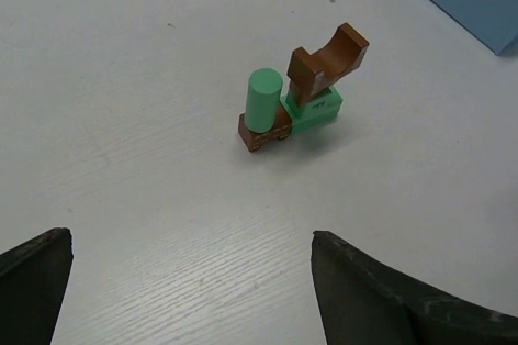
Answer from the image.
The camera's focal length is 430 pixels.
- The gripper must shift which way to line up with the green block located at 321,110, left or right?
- right
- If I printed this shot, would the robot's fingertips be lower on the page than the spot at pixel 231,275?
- no
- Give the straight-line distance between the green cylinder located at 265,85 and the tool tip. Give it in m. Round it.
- 0.25 m
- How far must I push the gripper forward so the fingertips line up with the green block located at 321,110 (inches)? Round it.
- 10 in
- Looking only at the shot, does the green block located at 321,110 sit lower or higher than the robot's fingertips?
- higher
